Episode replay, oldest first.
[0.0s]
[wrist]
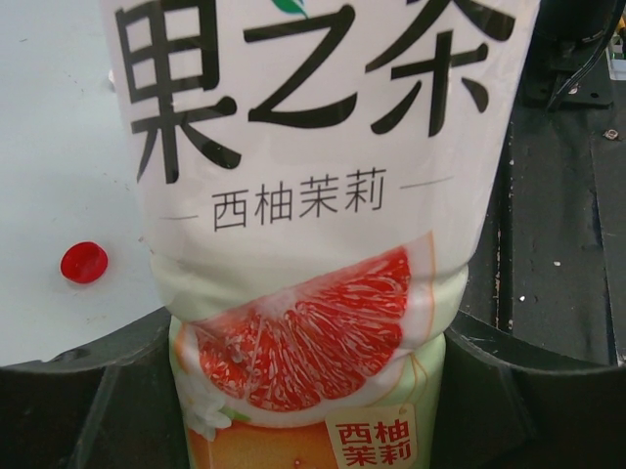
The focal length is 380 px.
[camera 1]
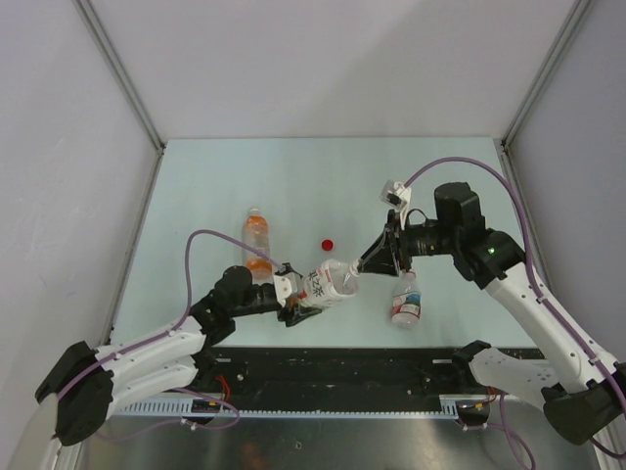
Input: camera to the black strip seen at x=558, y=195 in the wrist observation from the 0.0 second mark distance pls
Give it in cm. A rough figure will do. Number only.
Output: 29
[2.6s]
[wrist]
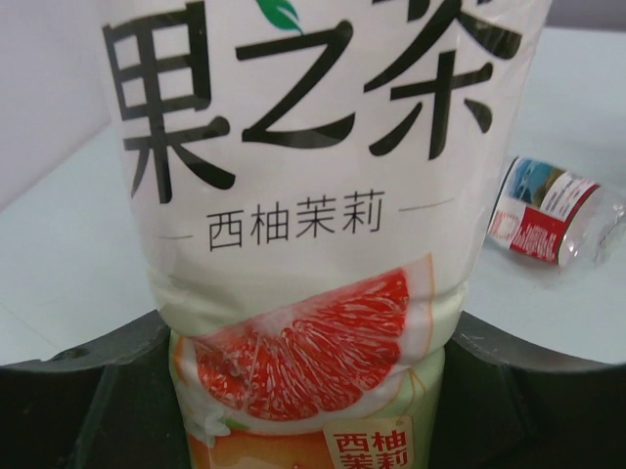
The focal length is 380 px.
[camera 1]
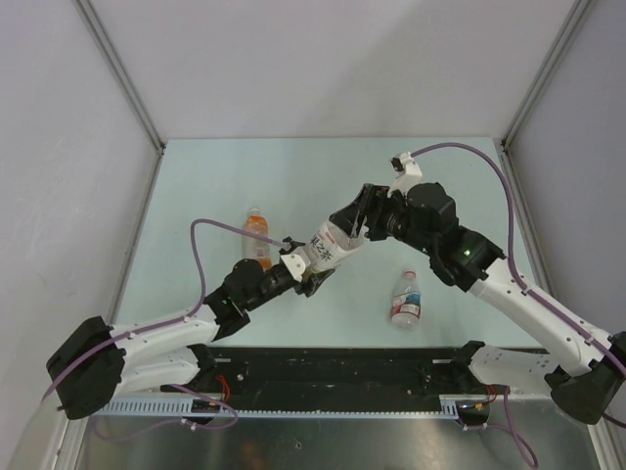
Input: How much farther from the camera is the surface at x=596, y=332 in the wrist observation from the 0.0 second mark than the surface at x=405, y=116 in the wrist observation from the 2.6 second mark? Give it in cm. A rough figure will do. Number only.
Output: 18
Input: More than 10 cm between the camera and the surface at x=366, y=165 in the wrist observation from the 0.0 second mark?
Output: No
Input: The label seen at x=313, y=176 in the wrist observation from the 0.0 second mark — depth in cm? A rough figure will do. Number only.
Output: 6
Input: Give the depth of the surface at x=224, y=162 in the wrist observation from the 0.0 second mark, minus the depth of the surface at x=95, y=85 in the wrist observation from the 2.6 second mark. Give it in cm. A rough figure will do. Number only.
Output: -52
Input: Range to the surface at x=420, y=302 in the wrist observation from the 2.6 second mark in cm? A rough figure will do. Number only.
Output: 7
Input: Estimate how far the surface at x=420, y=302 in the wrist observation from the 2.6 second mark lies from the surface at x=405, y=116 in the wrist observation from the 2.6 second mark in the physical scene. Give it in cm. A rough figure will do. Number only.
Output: 3
